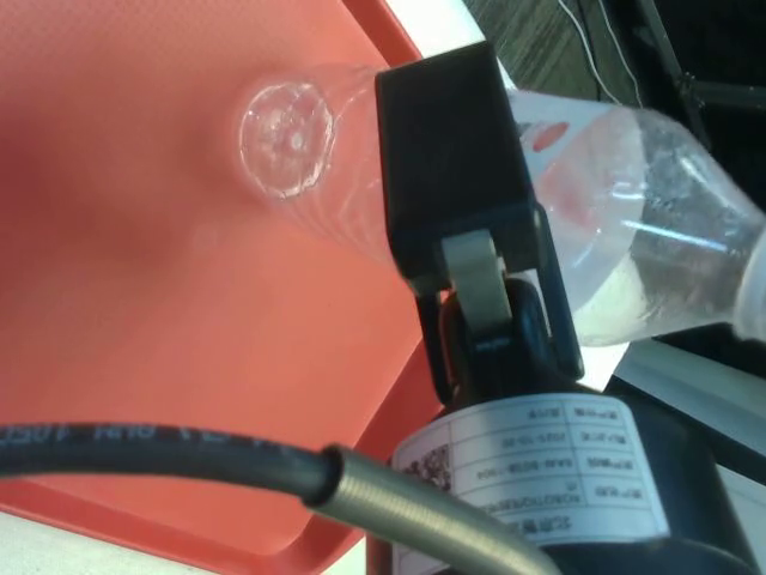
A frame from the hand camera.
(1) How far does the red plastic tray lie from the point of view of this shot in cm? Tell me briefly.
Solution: That's 30.2 cm.
